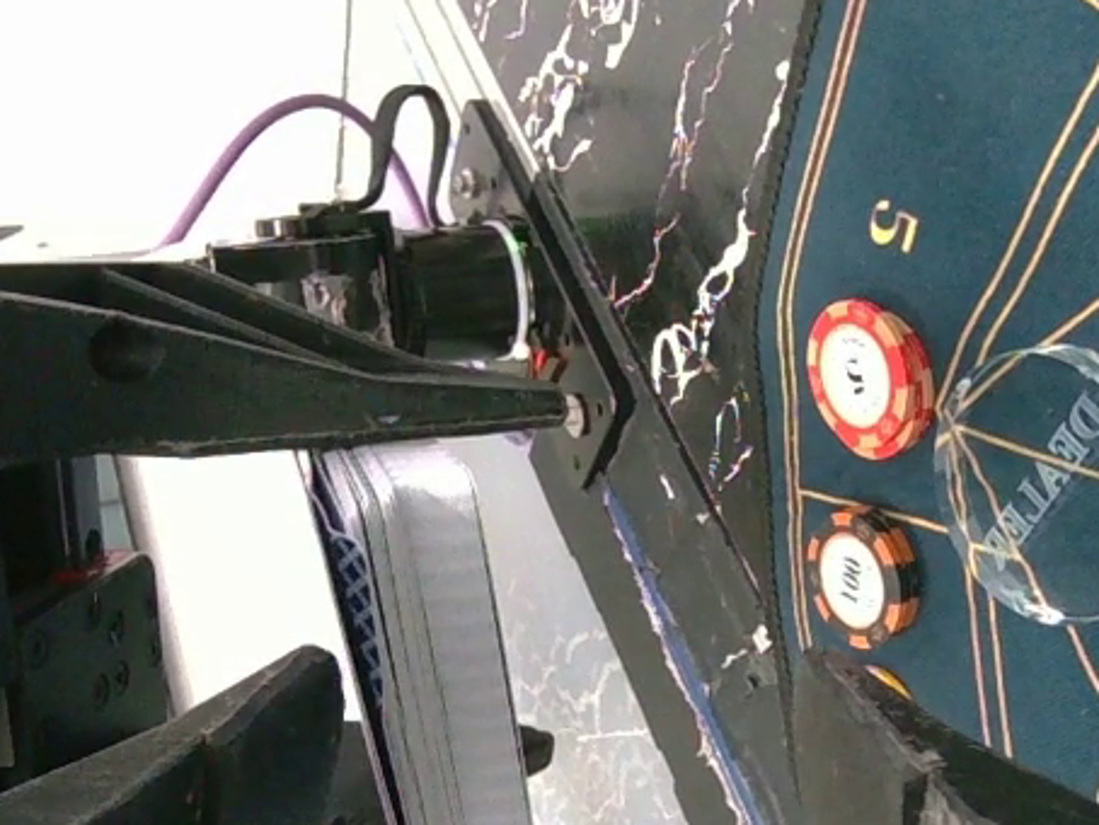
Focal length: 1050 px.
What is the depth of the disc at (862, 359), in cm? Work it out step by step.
True size ≈ 4.3 cm
Edge pixels: (834, 303), (906, 448)
Apparent size = √((906 − 834)² + (448 − 303)²) = 162 px
Depth = focal length × true size ÷ apparent size = 1050 × 4.3 ÷ 162 = 27.9 cm
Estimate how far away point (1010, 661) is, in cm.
26.6
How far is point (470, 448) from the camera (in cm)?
63.8
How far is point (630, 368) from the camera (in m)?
0.439
